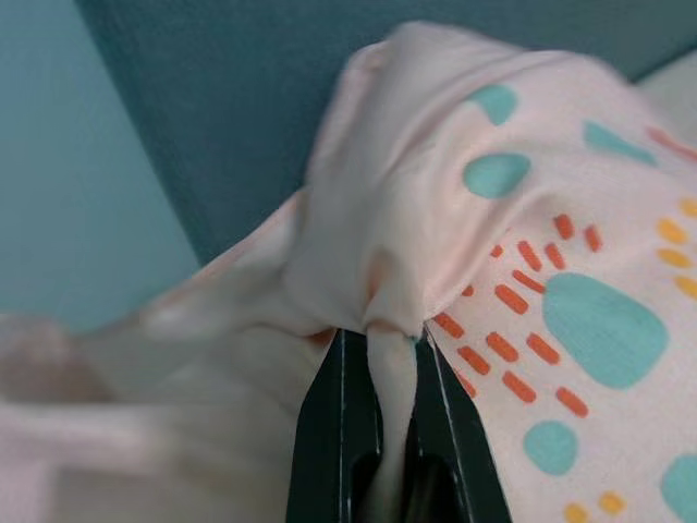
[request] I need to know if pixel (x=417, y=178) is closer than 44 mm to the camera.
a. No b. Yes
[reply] a
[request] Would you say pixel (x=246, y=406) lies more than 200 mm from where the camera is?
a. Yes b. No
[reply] b
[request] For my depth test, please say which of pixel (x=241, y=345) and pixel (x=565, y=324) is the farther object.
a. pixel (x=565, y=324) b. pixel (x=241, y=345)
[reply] b
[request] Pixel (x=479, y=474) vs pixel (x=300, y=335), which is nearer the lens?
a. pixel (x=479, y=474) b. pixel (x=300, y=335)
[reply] a
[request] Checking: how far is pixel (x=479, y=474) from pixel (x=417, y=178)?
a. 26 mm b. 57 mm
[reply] b
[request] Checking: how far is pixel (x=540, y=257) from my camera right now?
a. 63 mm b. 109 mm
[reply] b
